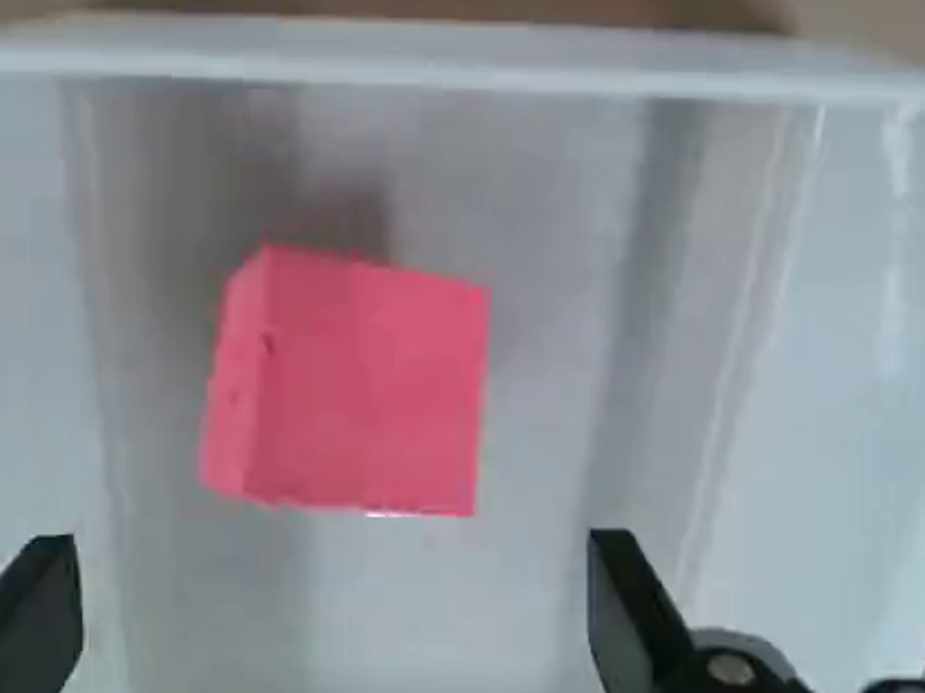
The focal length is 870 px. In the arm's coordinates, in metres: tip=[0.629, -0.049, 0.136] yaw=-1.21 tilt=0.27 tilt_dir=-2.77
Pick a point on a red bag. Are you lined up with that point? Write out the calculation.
Red bag: at (344, 386)
Spot straight below the gripper: (354, 334)
Error right in the picture ~ -0.003 m
Error up in the picture ~ -0.011 m
Picture right, in the arm's axes = (cos(yaw), sin(yaw)) = (cos(-1.21), sin(-1.21)) = (0.353, -0.936)
Picture up, in the arm's axes = (-sin(yaw), cos(yaw)) = (0.936, 0.353)
Move = error right * picture right + error up * picture up = -0.003 * (0.353, -0.936) + (-0.011) * (0.936, 0.353) = (-0.011, -0.001) m
Target = tip + move = (0.629, -0.049) + (-0.011, -0.001) = (0.618, -0.050) m
Distance to move = sqrt((-0.011)**2 + (-0.001)**2) = 0.011 m
Lined up (within 0.02 m)? 0.011 < 0.02, so yes
